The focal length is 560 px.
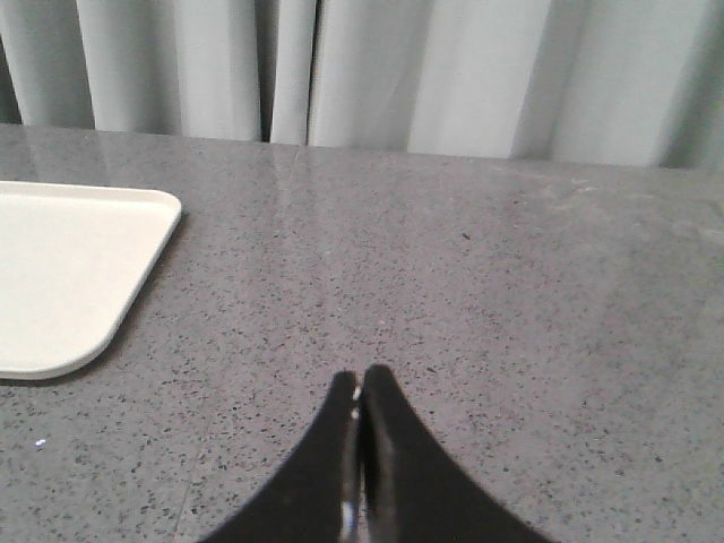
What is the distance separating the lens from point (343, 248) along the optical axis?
44.9 cm

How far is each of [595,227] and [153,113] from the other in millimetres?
495

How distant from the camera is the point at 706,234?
506mm

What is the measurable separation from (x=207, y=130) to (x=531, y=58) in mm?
363

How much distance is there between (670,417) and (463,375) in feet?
0.379

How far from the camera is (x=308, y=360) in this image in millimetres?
338

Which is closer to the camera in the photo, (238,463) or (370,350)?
(238,463)

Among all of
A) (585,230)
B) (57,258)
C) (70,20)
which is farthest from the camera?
(70,20)

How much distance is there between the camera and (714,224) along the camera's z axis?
1.715 ft

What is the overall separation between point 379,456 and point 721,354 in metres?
0.369

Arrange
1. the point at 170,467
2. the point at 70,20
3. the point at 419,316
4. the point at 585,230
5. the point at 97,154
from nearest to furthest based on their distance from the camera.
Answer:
the point at 170,467
the point at 419,316
the point at 585,230
the point at 97,154
the point at 70,20

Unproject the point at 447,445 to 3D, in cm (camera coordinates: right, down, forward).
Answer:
(4.6, 9.7, 29.1)

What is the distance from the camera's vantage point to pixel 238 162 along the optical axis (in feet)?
1.908

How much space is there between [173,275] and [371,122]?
1.065ft

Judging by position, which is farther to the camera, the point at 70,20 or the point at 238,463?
the point at 70,20

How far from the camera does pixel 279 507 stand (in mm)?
68

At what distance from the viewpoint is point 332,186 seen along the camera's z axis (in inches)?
21.48

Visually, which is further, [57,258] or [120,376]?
[57,258]

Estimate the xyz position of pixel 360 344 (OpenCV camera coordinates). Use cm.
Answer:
(0.1, 5.5, 35.3)

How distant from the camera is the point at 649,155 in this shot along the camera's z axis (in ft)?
2.087

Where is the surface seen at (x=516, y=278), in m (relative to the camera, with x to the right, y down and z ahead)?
(0.121, 0.016, 0.427)

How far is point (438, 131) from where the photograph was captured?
0.641 meters

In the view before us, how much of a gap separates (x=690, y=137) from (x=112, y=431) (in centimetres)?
65.4
